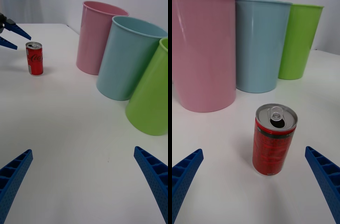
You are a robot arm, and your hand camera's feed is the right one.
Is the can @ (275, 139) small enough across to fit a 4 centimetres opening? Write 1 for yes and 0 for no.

0

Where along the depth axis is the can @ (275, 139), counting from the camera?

Roughly 0.162 metres

